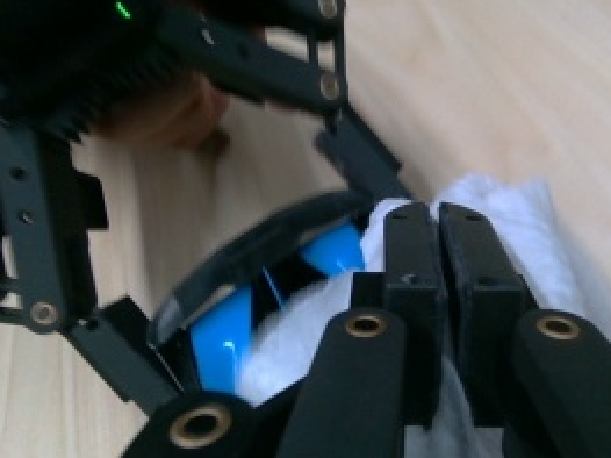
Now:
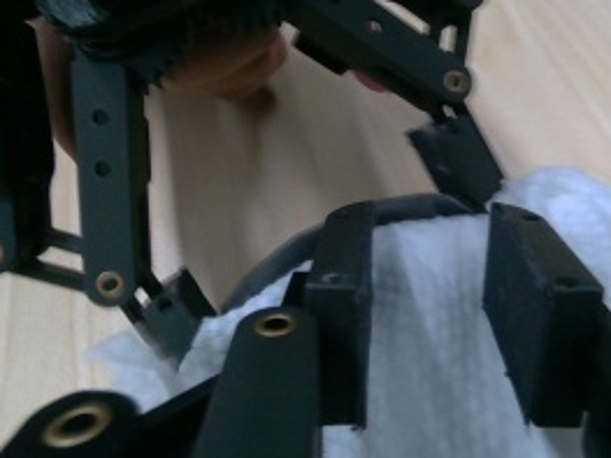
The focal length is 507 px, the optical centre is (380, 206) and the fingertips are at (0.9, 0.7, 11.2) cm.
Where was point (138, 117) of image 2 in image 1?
[66, 171]
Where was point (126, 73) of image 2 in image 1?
[35, 134]
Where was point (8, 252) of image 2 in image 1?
out of view
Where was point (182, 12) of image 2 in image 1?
[72, 77]
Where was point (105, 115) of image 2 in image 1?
[24, 172]
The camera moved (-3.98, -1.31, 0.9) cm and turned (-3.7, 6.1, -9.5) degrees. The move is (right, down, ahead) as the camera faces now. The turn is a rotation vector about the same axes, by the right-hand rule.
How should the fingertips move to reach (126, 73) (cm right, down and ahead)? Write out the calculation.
Same point in image 1: (35, 134)
Lens distortion: small
With the camera's turn undone = (35, 134) rotated by (3.7, -6.1, 9.5) degrees = (-35, 26)
Parallax in x = -35 - 126 = -161 px
Pixels from centre = -35 - 380 = -415 px
Depth = (focal length · move right - pixels from centre · move ahead) / parallax = (507 · (-3.98) - (-415) · 0.9) / (-161) = (-2017.86 - (-373.5)) / (-161) = -1644.36 / (-161) = 10.2 cm
Right of the camera = (x - centre x) · depth / focal length = (126 - 380) · 10.2 / 507 = -5.1 cm
Down from the camera = (y - centre y) · depth / focal length = (73 - 206) · 10.2 / 507 = -2.7 cm
From the fingertips = (right, down, depth) - fingertips = (-5.1, -2.7, 10.2) - (0.9, 0.7, 11.2) = (-6.0, -3.4, -1.0) cm
Between the fingers? no
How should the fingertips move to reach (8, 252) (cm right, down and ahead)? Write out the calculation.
Same point in image 1: out of view, so can't triangulate
Depth by eye ≈ 9.6 cm
Right of the camera = (x - centre x) · depth / focal length = (8 - 380) · 9.6 / 507 = -7.0 cm
Down from the camera = (y - centre y) · depth / focal length = (252 - 206) · 9.6 / 507 = 0.9 cm
From the fingertips = (right, down, depth) - fingertips = (-7.0, 0.9, 9.6) - (0.9, 0.7, 11.2) = (-7.9, 0.2, -1.6) cm
Between the fingers? no
